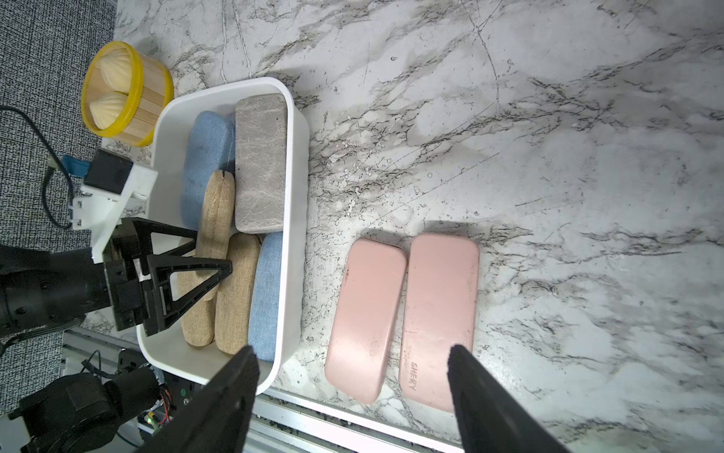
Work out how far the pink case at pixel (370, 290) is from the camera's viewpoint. 29.0 centimetres.
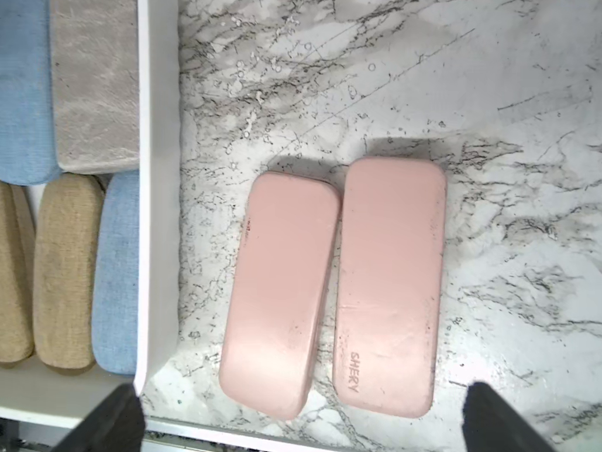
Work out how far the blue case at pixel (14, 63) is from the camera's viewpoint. 29.3 centimetres.
